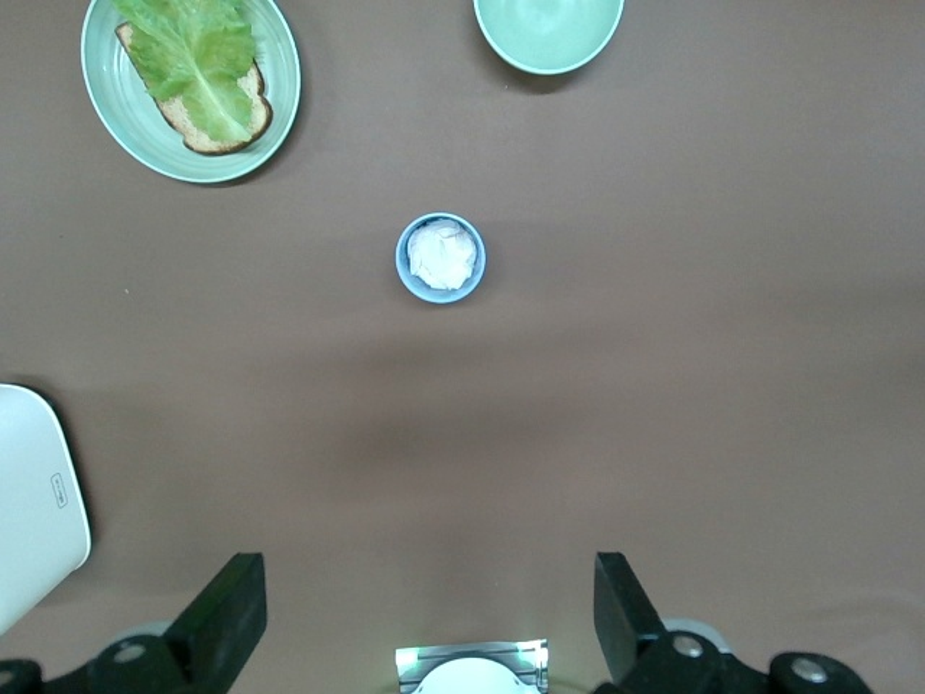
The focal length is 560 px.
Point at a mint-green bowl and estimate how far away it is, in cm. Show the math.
Position in the image: (547, 36)
Edges: (486, 37), (610, 37)
Size in the image = 610 - 486 = 124 px
Physical size ≈ 11.3 cm
Depth = focal length · physical size / size in the image = 560 · 11.3 / 124 = 51.0 cm
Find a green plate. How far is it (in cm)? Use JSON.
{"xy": [130, 114], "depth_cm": 53.5}
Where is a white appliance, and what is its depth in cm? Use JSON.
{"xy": [44, 513], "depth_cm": 56.9}
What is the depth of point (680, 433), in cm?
65.4
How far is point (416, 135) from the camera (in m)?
0.56
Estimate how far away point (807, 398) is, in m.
0.65
